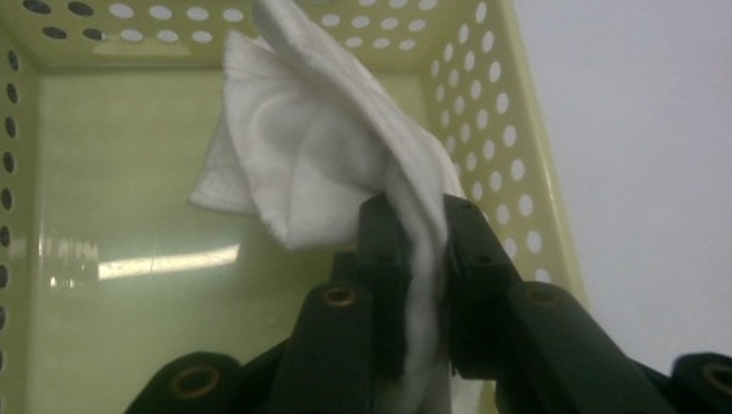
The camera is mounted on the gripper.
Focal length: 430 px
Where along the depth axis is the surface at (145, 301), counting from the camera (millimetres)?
~191 mm.
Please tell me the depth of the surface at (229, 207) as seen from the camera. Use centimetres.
~13 cm.
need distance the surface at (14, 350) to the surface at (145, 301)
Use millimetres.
~47 mm.
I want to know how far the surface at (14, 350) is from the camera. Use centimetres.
~16 cm.
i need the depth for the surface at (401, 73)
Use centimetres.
~25 cm.
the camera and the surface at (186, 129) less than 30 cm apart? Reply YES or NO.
YES.
